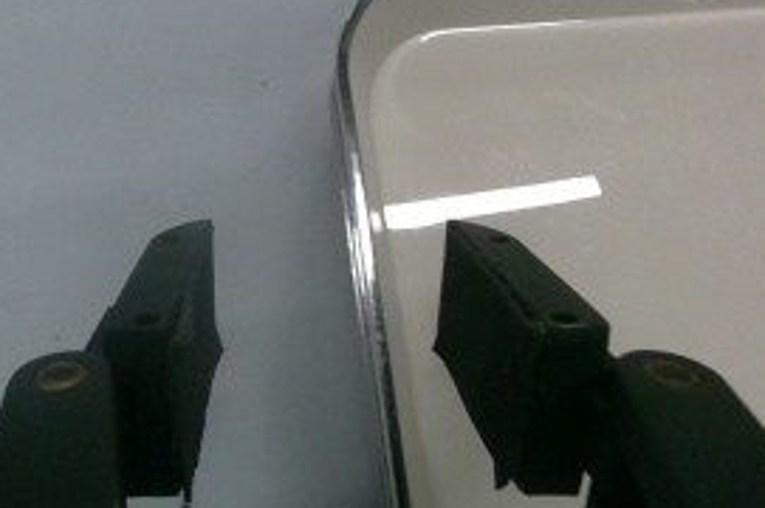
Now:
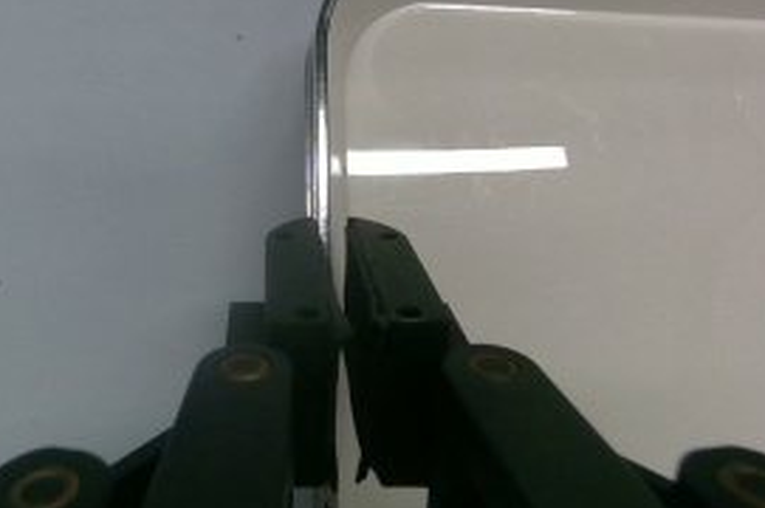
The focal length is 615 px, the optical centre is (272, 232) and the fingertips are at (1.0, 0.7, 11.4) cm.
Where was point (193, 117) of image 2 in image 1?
[227, 163]
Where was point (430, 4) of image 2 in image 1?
[442, 30]
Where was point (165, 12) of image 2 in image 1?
[192, 70]
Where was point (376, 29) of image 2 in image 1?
[393, 60]
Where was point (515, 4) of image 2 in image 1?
[525, 20]
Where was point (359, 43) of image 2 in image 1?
[379, 75]
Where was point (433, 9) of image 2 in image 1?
[446, 35]
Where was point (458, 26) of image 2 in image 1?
[473, 48]
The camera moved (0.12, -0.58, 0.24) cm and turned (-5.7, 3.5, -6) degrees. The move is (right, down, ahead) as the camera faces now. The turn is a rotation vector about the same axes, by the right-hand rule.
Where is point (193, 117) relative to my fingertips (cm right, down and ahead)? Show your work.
Match in image 1: (227, 163)
Lens distortion: small
With the camera's turn undone = (227, 163) rotated by (5.7, -3.5, 6) degrees = (199, 93)
Parallax in y = 93 - 117 = -24 px
Pixels from centre = 93 - 232 = -139 px
Depth = (focal length * move down - pixels from centre * move ahead) / parallax = (615 * (-0.58) - (-139) * 0.24) / (-24) = (-356.7 - (-33.36)) / (-24) = -323.34 / (-24) = 13.5 cm
Right of the camera = (x - centre x) * depth / focal length = (193 - 272) * 13.5 / 615 = -1.7 cm
Down from the camera = (y - centre y) * depth / focal length = (117 - 232) * 13.5 / 615 = -2.5 cm
From the fingertips = (right, down, depth) - fingertips = (-1.7, -2.5, 13.5) - (1.0, 0.7, 11.4) = (-2.7, -3.2, 2.1) cm
Would the fingertips close on that exact spot? no
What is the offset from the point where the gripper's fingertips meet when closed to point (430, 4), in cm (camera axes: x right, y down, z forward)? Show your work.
Match in image 1: (442, 30)
Lens distortion: small
With the camera's turn undone = (442, 30) rotated by (5.7, -3.5, 6) degrees = (431, -19)
Parallax in y = -19 - 4 = -23 px
Pixels from centre = -19 - 232 = -251 px
Depth = (focal length * move down - pixels from centre * move ahead) / parallax = (615 * (-0.58) - (-251) * 0.24) / (-23) = (-356.7 - (-60.24)) / (-23) = -296.46 / (-23) = 12.9 cm
Right of the camera = (x - centre x) * depth / focal length = (430 - 272) * 12.9 / 615 = 3.3 cm
Down from the camera = (y - centre y) * depth / focal length = (4 - 232) * 12.9 / 615 = -4.8 cm
From the fingertips = (right, down, depth) - fingertips = (3.3, -4.8, 12.9) - (1.0, 0.7, 11.4) = (2.3, -5.5, 1.5) cm
Would the fingertips close on that exact spot? no
